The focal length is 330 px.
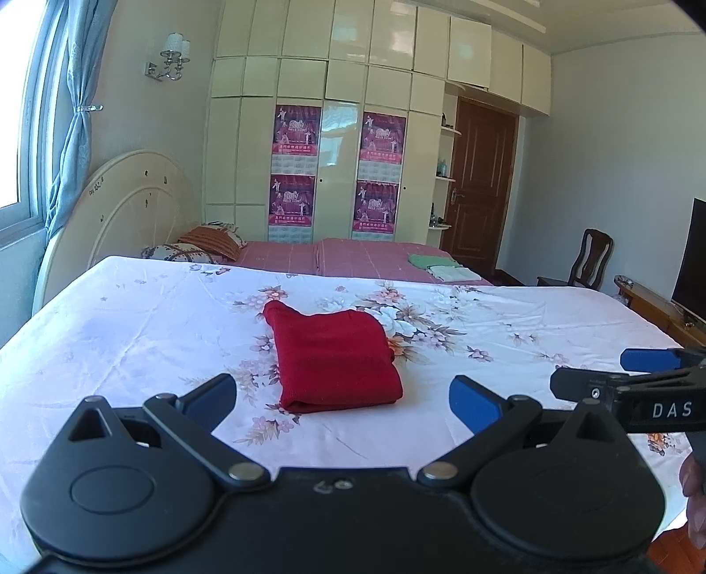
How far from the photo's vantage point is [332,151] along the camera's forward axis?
8.328 feet

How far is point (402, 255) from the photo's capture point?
2095 mm

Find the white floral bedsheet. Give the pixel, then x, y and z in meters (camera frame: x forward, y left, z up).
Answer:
(133, 345), at (0.485, 0.370, -0.079)

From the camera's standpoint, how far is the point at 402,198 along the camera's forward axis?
2780mm

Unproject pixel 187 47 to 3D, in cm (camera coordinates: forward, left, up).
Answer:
(123.0, 85.4, 137.3)

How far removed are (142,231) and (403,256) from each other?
154.2cm

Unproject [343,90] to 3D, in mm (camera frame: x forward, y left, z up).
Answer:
(2316, 15, 1728)

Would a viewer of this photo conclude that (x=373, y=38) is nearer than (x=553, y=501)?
No

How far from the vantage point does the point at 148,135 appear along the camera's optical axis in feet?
4.531

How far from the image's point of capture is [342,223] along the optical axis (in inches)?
109.88

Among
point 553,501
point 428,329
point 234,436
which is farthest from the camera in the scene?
point 428,329

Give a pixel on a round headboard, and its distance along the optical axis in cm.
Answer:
[114,221], 112.0 cm

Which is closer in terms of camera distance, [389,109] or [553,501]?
[553,501]

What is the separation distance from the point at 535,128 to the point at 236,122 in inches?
120.11

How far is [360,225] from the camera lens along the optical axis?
9.262ft

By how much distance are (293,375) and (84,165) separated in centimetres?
106.8

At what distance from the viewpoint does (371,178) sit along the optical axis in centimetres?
267.3

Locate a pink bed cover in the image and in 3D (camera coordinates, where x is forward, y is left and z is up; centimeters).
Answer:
(354, 256), at (196.3, -5.5, 25.9)

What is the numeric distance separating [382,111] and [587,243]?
2118mm

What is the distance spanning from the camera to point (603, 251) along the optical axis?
2046mm

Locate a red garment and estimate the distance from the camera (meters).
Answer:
(335, 359), 0.458 meters
